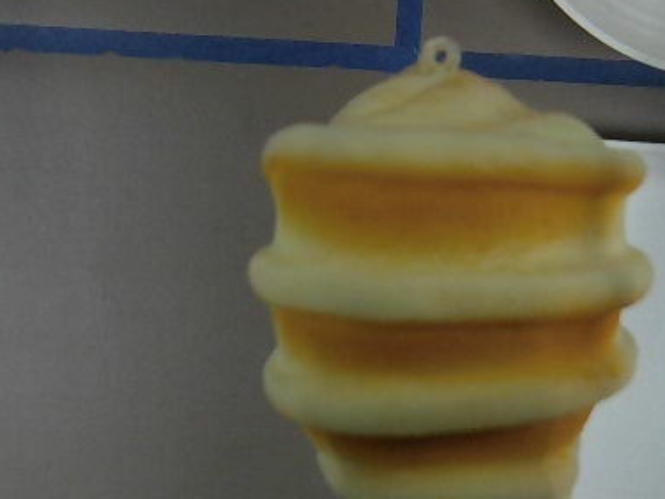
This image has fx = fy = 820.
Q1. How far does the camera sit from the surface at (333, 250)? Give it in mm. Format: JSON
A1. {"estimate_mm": 125}

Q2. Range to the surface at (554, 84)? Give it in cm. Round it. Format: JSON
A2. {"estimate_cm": 33}

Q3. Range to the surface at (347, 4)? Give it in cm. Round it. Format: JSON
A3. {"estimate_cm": 32}

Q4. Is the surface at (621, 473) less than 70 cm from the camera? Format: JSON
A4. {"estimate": true}

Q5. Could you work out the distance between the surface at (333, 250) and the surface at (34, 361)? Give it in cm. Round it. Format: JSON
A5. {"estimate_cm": 27}

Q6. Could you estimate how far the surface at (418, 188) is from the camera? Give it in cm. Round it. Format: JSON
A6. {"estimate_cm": 12}

